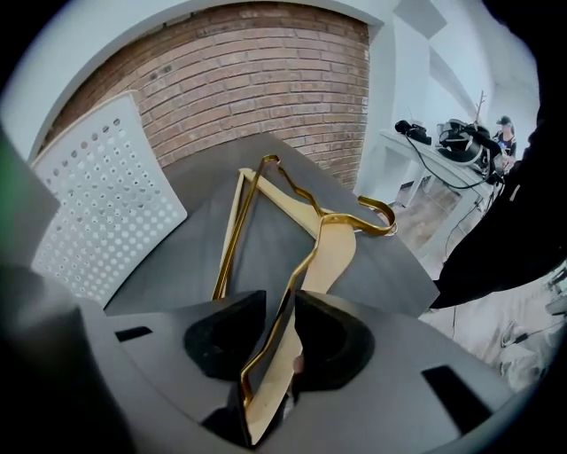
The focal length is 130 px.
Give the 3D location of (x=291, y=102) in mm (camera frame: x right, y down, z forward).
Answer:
(50, -621, 537)

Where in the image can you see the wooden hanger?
(333, 254)

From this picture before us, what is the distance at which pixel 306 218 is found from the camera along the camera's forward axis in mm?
168

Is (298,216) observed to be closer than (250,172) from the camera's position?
Yes

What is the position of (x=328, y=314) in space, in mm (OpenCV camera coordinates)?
(25, 47, 61)

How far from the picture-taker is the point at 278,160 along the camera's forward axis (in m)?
0.289

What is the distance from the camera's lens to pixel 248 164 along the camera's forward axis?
333mm

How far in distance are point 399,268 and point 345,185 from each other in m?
1.106

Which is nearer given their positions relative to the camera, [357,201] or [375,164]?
[357,201]

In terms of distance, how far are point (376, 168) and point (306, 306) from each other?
911 millimetres

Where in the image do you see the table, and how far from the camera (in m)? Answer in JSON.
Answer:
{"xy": [389, 266], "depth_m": 0.118}

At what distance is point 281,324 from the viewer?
0.103 meters

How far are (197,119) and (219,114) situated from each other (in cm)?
10.7

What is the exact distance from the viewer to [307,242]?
15.5 centimetres

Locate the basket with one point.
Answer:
(97, 203)

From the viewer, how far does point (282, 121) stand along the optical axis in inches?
23.50

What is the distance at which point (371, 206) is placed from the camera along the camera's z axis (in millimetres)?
153

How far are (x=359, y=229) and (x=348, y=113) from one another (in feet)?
2.974

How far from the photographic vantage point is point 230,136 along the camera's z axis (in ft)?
1.902

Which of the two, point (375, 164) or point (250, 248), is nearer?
point (250, 248)
